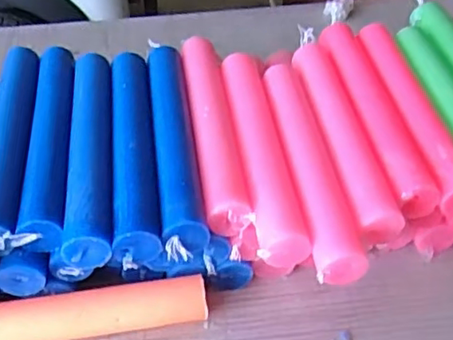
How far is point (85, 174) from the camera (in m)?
0.41
